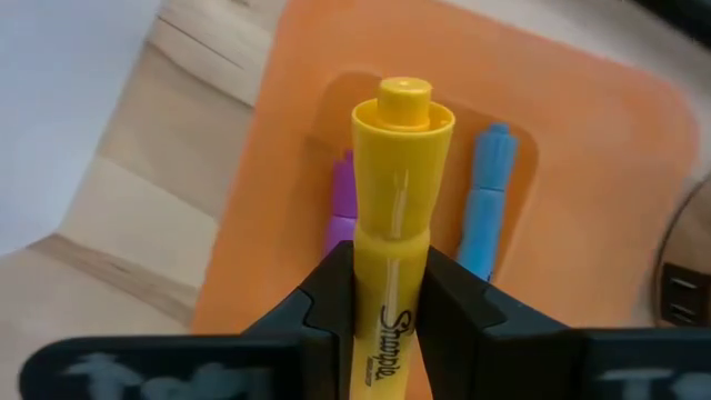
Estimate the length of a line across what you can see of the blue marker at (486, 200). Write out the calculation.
True size ≈ 1.6 cm
Endpoints: (468, 198), (504, 203)
Size in the image = √((504 − 468)² + (203 − 198)²) = 36 px
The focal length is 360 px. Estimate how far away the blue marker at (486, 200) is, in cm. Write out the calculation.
Distance from the camera = focal length × true size / size in the image = 360 × 1.6 / 36 = 16.0 cm
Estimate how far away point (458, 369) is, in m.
0.069
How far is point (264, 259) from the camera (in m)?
0.176
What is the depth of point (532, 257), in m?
0.177
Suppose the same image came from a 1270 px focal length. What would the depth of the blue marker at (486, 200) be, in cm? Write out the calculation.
Distance from the camera = focal length × true size / size in the image = 1270 × 1.6 / 36 = 56.4 cm
